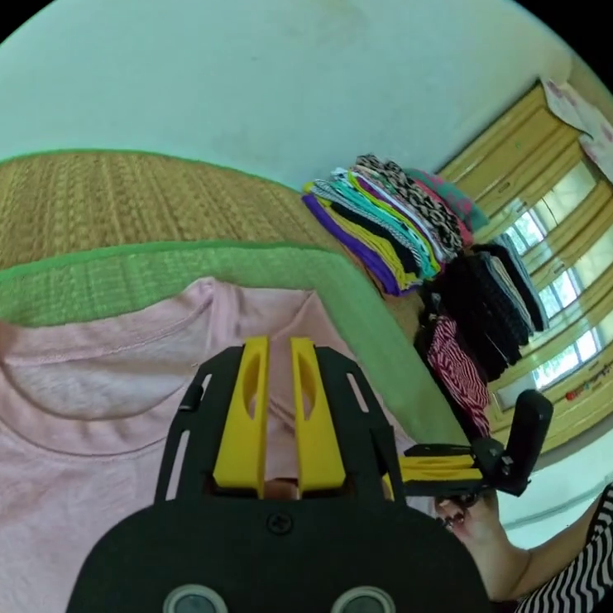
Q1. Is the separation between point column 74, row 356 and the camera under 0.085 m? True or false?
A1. False

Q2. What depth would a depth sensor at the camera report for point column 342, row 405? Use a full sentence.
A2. From the viewpoint of this photo, point column 342, row 405 is 0.080 m away.

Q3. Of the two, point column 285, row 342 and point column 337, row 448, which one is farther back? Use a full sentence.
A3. Between point column 285, row 342 and point column 337, row 448, the greater distance from the camera belongs to point column 285, row 342.

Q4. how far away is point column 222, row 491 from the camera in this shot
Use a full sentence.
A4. Along the camera's viewing axis, point column 222, row 491 is 0.050 m out.

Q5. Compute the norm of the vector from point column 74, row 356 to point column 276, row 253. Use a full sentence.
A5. distance from point column 74, row 356 to point column 276, row 253 is roughly 0.338 m

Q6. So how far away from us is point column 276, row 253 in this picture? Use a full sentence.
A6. Relative to the camera, point column 276, row 253 sits at a depth of 0.408 m.

